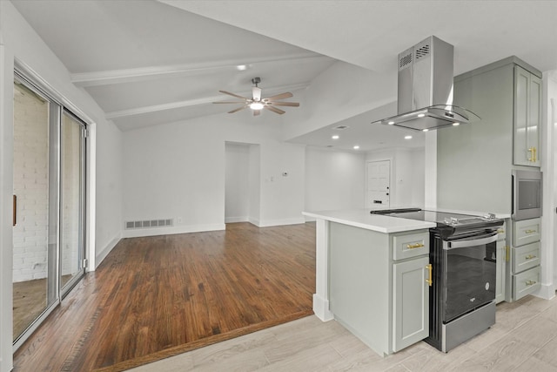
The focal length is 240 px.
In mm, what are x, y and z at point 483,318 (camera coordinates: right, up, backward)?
(1619, -1045, -1924)

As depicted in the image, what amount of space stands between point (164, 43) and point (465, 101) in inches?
123

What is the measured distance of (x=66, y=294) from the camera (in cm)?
256

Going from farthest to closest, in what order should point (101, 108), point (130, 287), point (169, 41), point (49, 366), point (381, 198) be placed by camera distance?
point (381, 198) > point (101, 108) > point (130, 287) > point (169, 41) > point (49, 366)

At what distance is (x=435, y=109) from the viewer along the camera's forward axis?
6.34ft

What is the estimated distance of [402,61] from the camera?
2203 millimetres

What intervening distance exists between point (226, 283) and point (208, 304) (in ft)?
1.71

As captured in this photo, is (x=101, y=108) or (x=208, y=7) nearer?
(x=208, y=7)

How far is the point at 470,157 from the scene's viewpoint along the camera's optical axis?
8.37 ft

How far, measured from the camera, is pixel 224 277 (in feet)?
10.1

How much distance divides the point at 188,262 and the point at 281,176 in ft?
12.1

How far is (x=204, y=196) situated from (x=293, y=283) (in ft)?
12.3

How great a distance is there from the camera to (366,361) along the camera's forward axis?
5.31ft

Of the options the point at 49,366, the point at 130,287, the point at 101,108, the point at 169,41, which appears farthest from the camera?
the point at 101,108

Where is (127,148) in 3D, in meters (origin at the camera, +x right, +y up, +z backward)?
(-3.24, 0.80, -5.22)

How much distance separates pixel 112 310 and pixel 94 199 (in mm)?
1707

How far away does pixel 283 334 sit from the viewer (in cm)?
192

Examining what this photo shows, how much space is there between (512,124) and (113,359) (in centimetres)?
378

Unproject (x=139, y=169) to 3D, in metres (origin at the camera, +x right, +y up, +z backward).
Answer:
(-3.03, 0.36, -5.32)

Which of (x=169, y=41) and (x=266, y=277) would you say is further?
(x=266, y=277)

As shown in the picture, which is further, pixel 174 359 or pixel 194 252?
pixel 194 252

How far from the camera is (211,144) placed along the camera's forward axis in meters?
5.97

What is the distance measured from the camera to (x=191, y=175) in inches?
229
